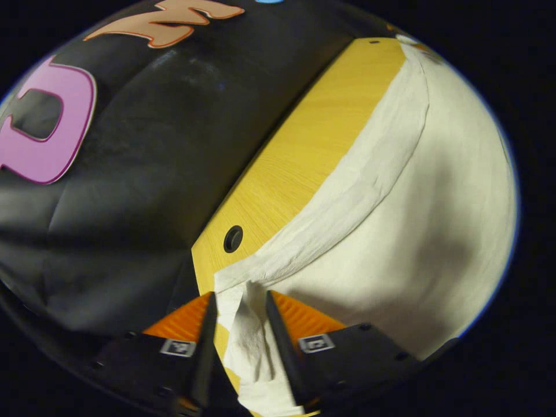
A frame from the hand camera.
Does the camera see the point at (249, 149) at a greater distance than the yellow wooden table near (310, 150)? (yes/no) Yes.
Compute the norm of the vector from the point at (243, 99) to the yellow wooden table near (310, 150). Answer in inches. It's about 7.1in.
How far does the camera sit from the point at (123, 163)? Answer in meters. 0.224m or so.
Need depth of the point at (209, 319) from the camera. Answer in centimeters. 9.4cm from the camera.
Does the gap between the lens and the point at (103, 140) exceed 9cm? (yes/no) Yes.
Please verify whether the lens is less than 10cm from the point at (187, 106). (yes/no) No.
